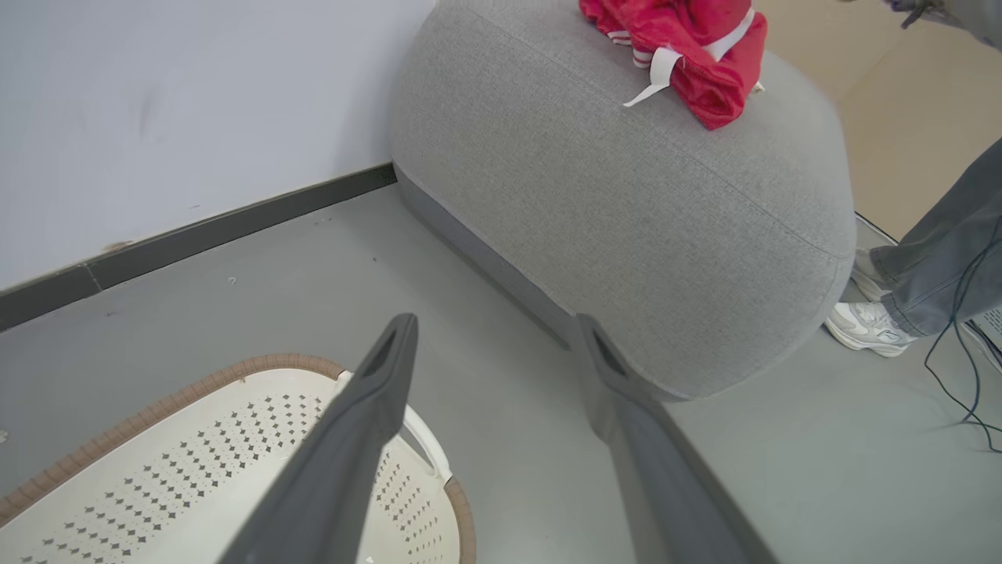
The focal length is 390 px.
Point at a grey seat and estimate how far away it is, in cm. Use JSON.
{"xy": [648, 222], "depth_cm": 36.8}
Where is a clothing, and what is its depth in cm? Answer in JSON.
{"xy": [920, 267], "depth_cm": 79.9}
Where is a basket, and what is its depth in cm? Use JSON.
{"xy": [147, 498], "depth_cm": 26.6}
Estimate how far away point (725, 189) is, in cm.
33.6
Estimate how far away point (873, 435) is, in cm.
71.1
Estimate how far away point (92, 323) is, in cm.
38.6
